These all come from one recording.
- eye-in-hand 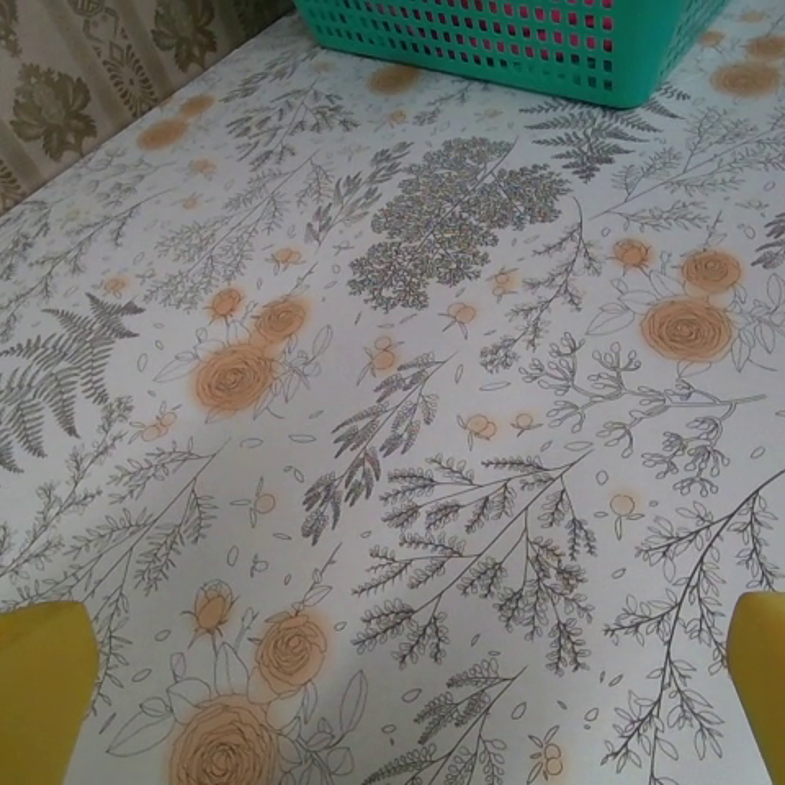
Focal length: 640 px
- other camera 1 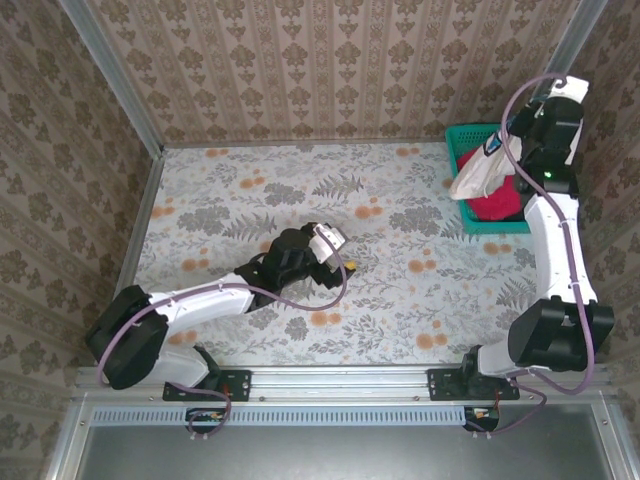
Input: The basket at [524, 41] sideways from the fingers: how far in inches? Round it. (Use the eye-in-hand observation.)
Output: Right 3 inches
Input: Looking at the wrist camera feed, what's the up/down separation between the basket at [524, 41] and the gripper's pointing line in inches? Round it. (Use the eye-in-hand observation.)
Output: Up 4 inches
